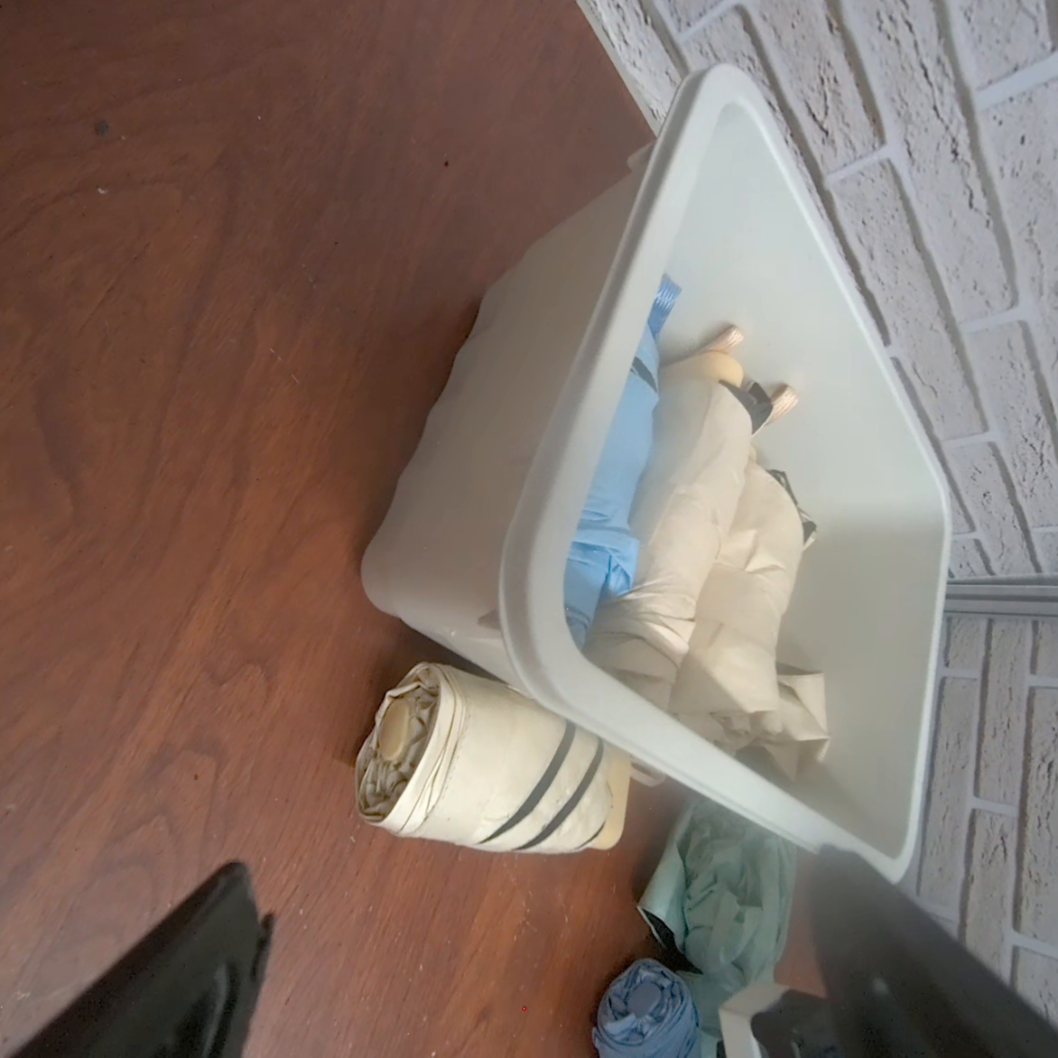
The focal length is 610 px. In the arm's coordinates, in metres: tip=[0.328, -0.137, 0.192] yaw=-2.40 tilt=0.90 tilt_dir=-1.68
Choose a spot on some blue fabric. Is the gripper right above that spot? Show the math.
Blue fabric: at (645, 1018)
Where the gripper would land: (213, 707)
Gap right in the picture ≈ 0.216 m
Gap up in the picture ≈ -0.186 m
Picture right, in the arm's axes = (cos(yaw), sin(yaw)) = (cos(-2.40), sin(-2.40)) = (-0.737, -0.675)
Picture up, in the arm's axes = (-sin(yaw), cos(yaw)) = (0.675, -0.737)
Move = gap right · picture right + gap up · picture up = 0.216 · (-0.737, -0.675) + (-0.186) · (0.675, -0.737) = (-0.285, -0.009) m
New position = tip + move = (0.328, -0.137) + (-0.285, -0.009) = (0.043, -0.146) m
Distance to move = √((-0.285)² + (-0.009)²) = 0.285 m
Lined up (within 0.02 m)? 0.285 ≥ 0.02, so no
